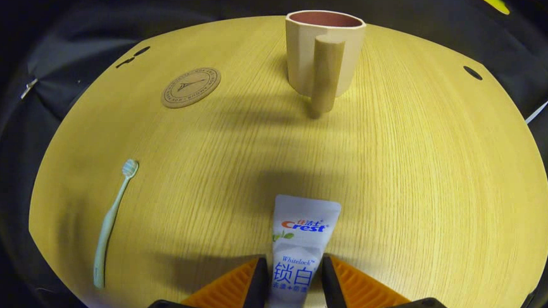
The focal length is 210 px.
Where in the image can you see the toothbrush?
[106, 227]

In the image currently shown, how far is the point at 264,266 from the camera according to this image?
0.125m

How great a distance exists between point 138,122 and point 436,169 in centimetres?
38.2

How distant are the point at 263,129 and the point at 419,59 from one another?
1.151 ft

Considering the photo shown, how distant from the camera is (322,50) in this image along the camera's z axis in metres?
0.133

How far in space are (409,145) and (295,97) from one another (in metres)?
0.142

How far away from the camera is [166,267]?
0.469ft

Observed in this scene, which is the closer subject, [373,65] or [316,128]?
[316,128]

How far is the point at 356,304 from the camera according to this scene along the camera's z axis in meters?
0.068

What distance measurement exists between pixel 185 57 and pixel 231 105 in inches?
8.52

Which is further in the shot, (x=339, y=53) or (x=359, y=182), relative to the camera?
(x=359, y=182)

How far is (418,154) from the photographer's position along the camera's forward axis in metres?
0.177

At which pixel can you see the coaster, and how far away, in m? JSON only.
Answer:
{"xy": [191, 86], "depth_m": 0.266}

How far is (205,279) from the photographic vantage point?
0.136 m

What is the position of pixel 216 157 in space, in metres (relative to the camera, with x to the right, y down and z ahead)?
(-0.058, 0.003, 0.198)

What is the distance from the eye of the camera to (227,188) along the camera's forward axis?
0.180 m

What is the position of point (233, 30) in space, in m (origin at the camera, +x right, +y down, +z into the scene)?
(-0.099, -0.320, 0.376)

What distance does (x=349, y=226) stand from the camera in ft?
0.490

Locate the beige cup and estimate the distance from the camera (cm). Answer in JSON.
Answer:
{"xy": [324, 54], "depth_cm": 13.5}

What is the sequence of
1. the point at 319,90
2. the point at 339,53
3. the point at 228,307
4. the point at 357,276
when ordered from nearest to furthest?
the point at 228,307, the point at 357,276, the point at 339,53, the point at 319,90

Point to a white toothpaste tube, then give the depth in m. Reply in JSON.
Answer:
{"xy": [297, 256], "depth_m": 0.117}

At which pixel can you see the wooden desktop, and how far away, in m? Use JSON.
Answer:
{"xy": [424, 181], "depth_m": 0.161}
